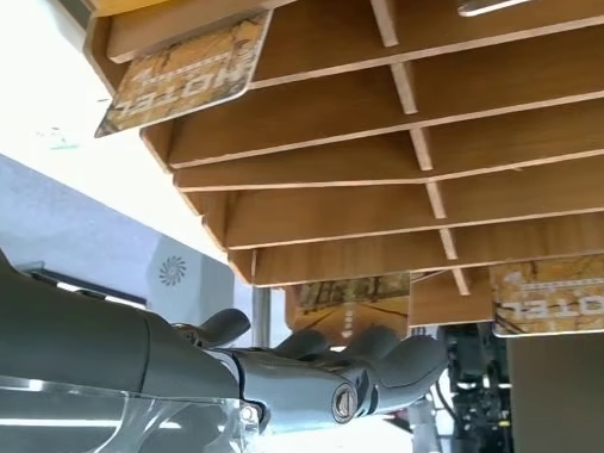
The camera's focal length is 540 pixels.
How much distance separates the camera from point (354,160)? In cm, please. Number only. 21.4
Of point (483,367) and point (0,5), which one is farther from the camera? point (483,367)
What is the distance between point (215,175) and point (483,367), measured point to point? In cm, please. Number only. 245.2
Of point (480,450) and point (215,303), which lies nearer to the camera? point (215,303)
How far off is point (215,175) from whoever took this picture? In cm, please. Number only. 22.6
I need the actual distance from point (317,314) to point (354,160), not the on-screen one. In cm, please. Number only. 8.6
